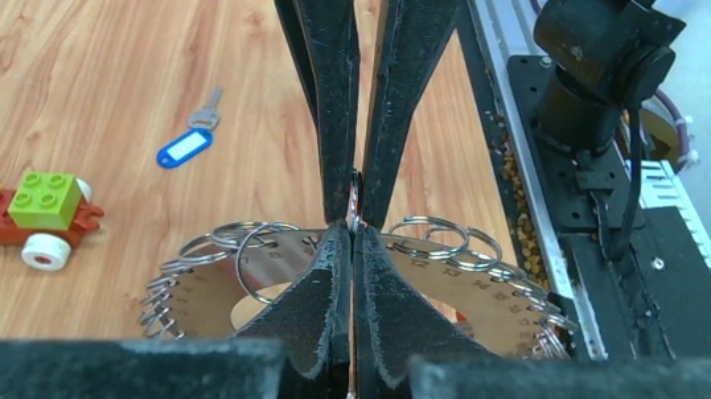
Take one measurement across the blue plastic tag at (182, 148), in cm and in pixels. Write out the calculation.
Actual size ≈ 4.7 cm
Opposite edges: (160, 164), (209, 131)
Size in pixels = √((209 - 160)² + (164 - 131)²) = 59 px
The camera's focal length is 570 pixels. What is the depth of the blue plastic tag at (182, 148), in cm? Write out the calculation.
Depth = focal length · actual size / size in pixels = 570 · 4.7 / 59 = 45.4 cm
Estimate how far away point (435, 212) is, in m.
0.433
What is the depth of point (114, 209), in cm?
41.5
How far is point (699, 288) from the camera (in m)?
0.399
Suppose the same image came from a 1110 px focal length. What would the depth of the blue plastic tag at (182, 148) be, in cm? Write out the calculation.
Depth = focal length · actual size / size in pixels = 1110 · 4.7 / 59 = 88.4 cm
